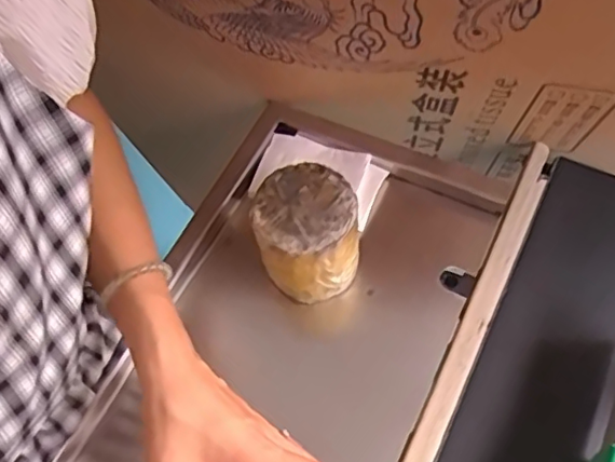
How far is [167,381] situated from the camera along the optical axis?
38.7 centimetres

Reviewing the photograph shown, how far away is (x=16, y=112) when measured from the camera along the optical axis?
1.021 ft

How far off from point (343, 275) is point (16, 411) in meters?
0.27

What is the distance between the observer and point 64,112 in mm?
331

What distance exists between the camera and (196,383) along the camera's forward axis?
1.314 feet

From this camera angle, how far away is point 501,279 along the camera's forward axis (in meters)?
0.56

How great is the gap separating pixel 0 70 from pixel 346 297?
35.7 cm

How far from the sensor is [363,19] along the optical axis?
1.524 ft

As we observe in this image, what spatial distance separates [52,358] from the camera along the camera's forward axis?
1.233 ft

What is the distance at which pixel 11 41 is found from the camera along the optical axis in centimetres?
30.9

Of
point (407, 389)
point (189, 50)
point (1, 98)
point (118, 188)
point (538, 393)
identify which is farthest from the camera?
point (407, 389)

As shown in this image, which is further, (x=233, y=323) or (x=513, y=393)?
(x=233, y=323)

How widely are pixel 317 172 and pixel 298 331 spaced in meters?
0.32

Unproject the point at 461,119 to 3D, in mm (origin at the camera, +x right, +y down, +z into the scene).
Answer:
(146, -106, 605)

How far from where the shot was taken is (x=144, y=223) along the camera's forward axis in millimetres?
445

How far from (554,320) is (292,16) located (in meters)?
0.33

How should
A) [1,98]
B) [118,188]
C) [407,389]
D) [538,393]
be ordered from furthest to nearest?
[407,389], [538,393], [118,188], [1,98]

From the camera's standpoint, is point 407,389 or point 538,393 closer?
point 538,393

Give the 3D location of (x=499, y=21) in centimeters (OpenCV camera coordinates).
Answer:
(13.2, -14.4, 43.7)

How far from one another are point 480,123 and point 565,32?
0.533ft

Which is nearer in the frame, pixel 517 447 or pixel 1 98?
pixel 1 98

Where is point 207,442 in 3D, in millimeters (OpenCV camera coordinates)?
(-61, 128, 386)

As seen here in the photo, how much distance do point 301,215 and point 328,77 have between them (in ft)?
0.52
